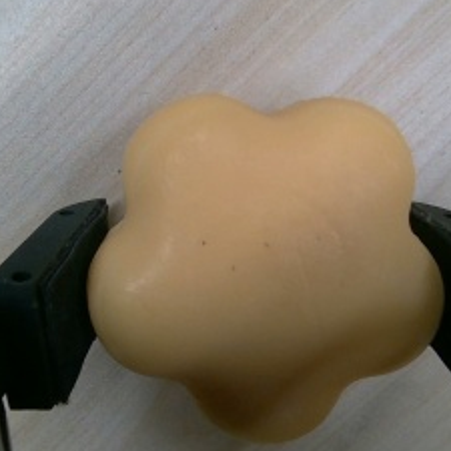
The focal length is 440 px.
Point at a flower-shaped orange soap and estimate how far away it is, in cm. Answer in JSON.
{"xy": [263, 265], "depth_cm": 6.4}
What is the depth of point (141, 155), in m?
0.067
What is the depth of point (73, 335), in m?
0.076
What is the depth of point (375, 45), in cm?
9.9
